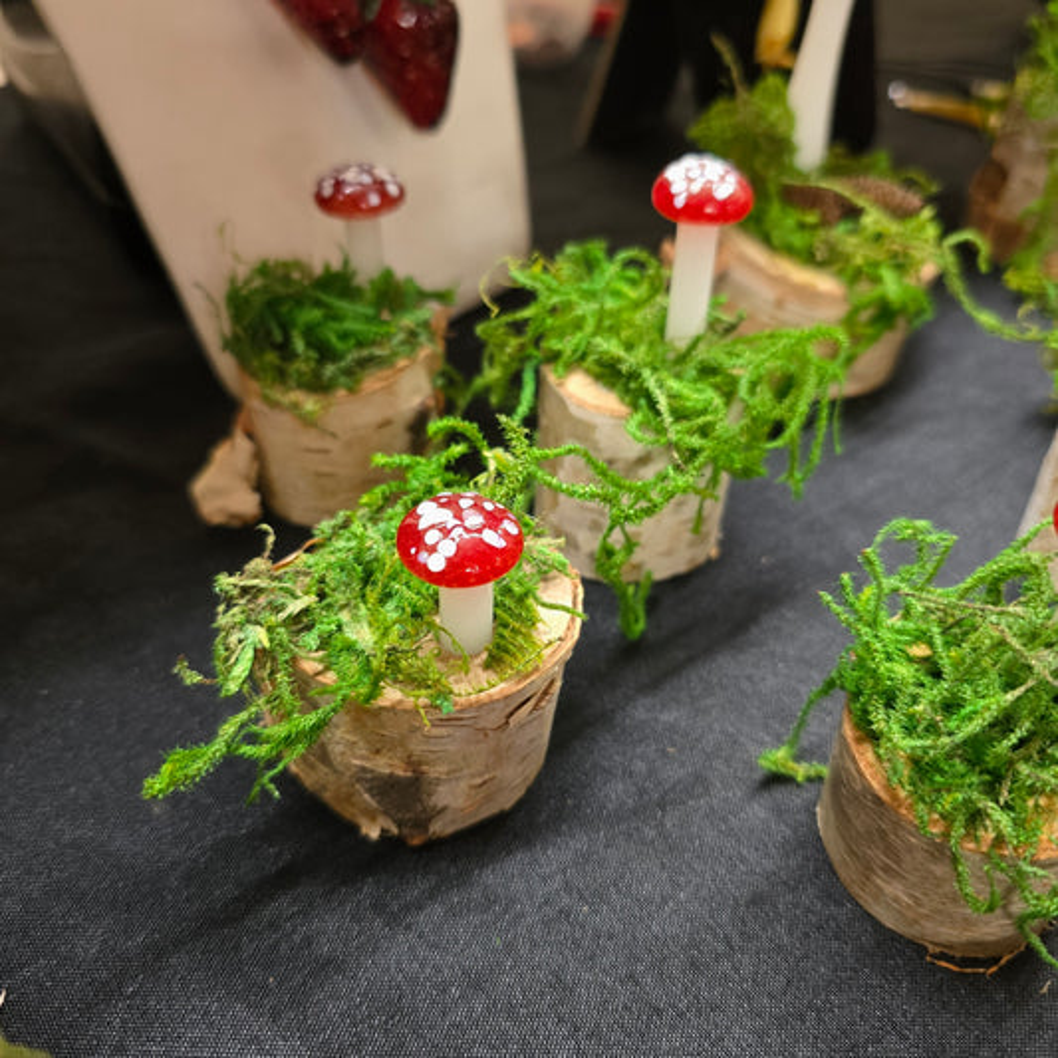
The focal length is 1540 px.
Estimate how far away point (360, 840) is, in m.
0.300
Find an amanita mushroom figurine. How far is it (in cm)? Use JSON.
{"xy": [697, 233], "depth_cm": 31.9}
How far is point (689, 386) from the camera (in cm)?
32.4
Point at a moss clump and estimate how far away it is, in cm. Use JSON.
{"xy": [374, 602], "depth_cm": 27.5}
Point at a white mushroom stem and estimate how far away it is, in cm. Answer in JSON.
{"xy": [691, 280], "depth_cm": 32.6}
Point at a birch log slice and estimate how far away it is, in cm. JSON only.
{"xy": [445, 747], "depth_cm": 27.9}
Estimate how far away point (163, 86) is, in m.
0.350
